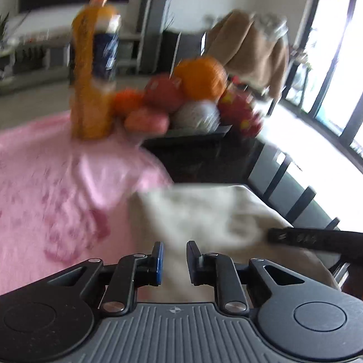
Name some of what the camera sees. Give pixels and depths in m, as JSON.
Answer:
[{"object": "tall orange-filled plastic bottle", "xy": [96, 73], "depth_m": 0.292}, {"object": "dark tabletop", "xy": [202, 162], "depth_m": 0.401}, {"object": "orange", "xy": [199, 78], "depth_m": 0.370}, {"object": "dark tray", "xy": [197, 134], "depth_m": 0.409}, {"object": "pale pink patterned garment", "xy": [12, 201], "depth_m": 0.236}]

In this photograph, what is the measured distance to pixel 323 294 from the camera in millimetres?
57

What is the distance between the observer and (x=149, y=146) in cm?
38.0

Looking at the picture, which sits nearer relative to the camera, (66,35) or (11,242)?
(11,242)

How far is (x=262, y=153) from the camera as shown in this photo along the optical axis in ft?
1.606

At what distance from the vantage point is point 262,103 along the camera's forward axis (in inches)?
84.79

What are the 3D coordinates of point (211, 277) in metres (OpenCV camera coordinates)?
(0.016, 0.049, 0.097)

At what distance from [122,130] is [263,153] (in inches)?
13.31

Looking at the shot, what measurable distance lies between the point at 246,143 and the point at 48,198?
0.454m

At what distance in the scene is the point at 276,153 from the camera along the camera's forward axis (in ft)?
1.685

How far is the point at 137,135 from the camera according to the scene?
0.365 m

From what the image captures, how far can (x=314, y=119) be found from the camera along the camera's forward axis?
2.160 meters

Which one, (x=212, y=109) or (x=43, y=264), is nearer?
(x=43, y=264)

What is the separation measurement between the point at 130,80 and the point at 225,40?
3.568 ft

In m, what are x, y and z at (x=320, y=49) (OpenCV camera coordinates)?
(1.785, -1.746, 1.804)

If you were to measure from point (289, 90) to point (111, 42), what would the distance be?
2.856 meters

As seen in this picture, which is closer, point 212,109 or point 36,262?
point 36,262

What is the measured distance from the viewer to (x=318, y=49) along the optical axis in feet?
6.015
